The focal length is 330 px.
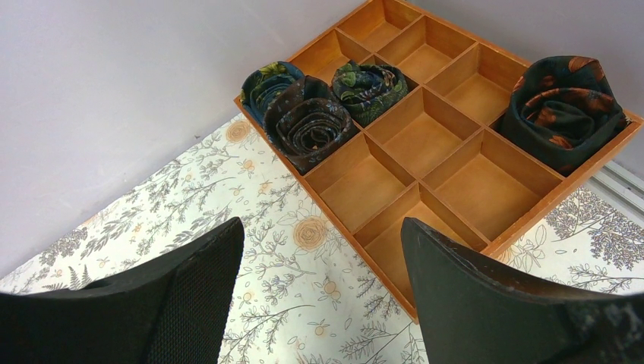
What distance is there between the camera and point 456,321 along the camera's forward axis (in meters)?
0.089

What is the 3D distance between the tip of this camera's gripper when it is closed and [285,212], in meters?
0.248

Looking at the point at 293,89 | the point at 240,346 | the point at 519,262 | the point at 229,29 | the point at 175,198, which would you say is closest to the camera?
the point at 519,262

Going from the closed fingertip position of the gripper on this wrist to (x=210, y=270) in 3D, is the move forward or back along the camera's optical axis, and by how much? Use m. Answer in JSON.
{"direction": "back", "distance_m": 0.043}

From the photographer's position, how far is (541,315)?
5.4 centimetres

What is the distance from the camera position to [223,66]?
0.441 meters

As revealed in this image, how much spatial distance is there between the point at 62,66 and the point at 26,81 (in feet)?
0.122

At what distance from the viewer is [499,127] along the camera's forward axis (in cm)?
32.0

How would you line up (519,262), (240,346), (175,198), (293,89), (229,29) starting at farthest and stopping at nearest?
(175,198)
(229,29)
(293,89)
(240,346)
(519,262)

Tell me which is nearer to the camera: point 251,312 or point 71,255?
point 251,312

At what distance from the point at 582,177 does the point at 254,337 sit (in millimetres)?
340

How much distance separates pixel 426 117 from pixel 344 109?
106mm

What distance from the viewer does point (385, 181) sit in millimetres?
368

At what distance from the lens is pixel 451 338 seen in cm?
9.3

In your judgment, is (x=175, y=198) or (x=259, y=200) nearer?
(x=259, y=200)

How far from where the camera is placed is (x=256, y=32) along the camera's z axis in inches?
16.96

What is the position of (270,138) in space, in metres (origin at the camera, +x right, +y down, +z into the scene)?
(-0.059, -0.052, 0.358)

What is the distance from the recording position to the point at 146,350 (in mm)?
69

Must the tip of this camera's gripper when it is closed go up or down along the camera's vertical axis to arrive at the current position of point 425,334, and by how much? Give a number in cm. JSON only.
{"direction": "down", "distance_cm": 3.5}

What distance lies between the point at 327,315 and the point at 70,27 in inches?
15.20

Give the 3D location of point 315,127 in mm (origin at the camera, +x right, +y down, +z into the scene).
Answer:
(-11, -70, 389)

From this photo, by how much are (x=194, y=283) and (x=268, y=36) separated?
42.1 cm

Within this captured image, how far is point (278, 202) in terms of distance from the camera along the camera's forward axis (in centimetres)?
40.2

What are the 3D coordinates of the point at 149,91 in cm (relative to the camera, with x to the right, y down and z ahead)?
(-22.2, -12.0, 41.2)

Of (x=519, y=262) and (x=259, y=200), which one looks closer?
(x=519, y=262)

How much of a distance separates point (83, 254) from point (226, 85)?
1.017 ft

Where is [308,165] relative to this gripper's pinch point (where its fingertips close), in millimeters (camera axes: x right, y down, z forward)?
(-17, -39, 198)
